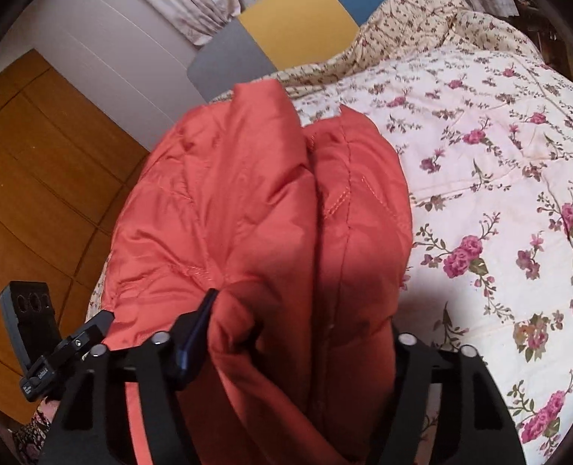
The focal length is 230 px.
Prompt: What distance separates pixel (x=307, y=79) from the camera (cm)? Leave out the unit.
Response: 72.4

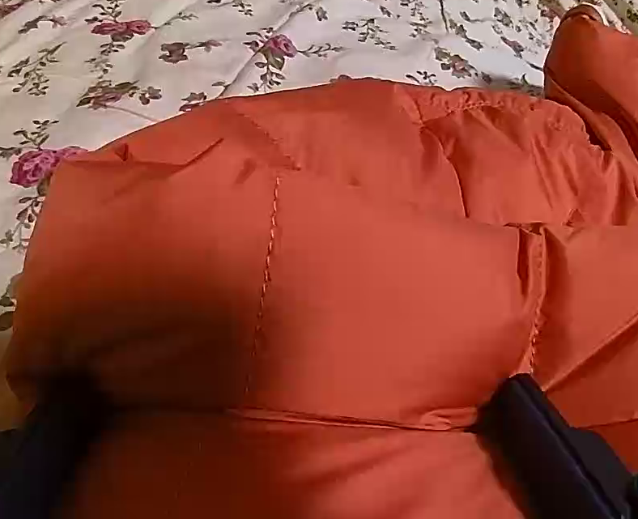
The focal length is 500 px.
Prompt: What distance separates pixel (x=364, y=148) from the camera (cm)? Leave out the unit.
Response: 14.0

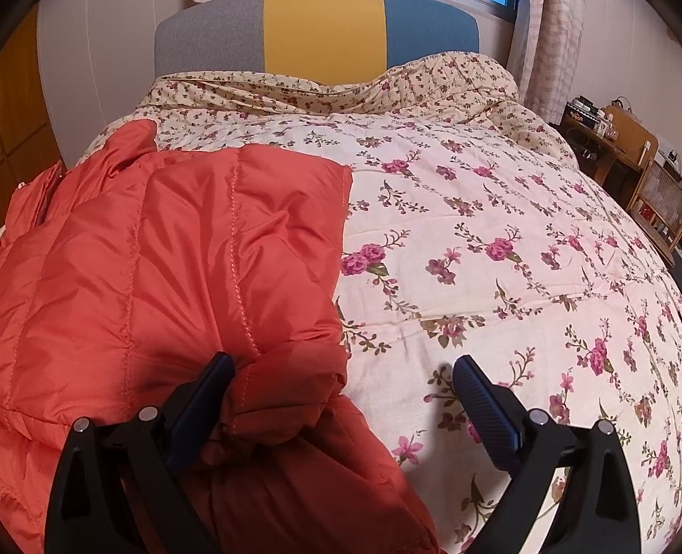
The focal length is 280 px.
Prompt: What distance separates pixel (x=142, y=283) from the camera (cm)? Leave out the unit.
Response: 10.0

